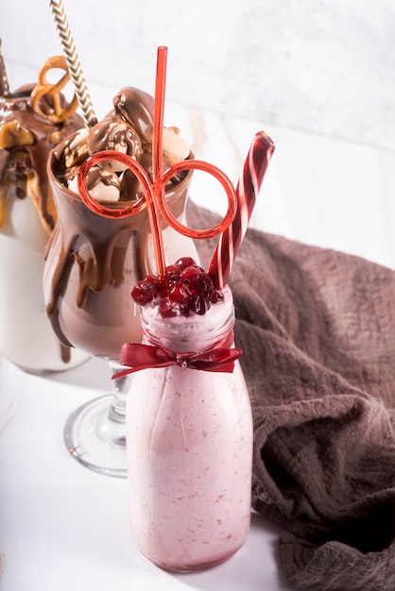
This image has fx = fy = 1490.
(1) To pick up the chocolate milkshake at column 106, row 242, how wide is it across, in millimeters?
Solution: 78 mm
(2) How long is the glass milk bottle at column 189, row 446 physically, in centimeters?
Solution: 13.9 cm
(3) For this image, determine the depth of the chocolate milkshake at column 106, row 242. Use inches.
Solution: 33.3 in
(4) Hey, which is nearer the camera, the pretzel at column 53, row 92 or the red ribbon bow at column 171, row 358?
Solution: the red ribbon bow
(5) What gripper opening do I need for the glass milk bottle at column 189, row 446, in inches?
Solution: 2.6 in
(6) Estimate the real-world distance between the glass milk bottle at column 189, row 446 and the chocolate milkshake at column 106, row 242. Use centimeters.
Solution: 12.9 cm
